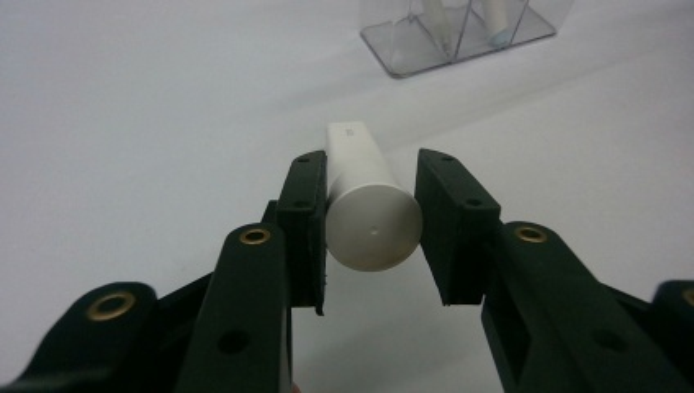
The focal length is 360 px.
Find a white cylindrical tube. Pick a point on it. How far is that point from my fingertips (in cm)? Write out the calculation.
Where the fingertips would meet: at (378, 203), depth ≈ 11.2 cm
White cylindrical tube: at (374, 213), depth ≈ 9.5 cm
Forward = object depth - fingertip depth = 9.5 - 11.2 = -1.7 cm
Right of the fingertips ≈ -0.3 cm
Down from the fingertips ≈ 0.3 cm
Distance = √(forward² + right² + down²) = √((-1.7)² + (-0.3)² + 0.3²) = 1.8 cm
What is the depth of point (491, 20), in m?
0.210
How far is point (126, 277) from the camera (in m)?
0.157
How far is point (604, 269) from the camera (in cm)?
15.3
